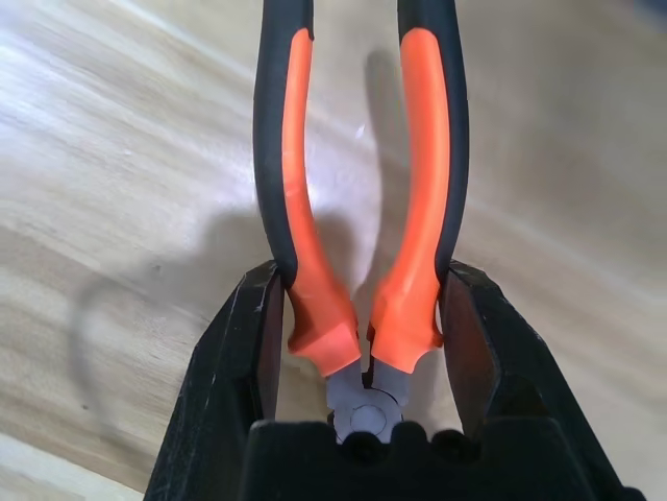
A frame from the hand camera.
Tell me how far into the scene the orange-and-black pliers at <425, 157> sits, measured from the camera. [cm] Roughly is fine.
10 cm

Camera-to-pixel <637, 203> range in cm? Roughly is fine.
16 cm

distance from the orange-and-black pliers at <425, 157> to pixel <299, 328> in cm? Roughly is fine.
6 cm

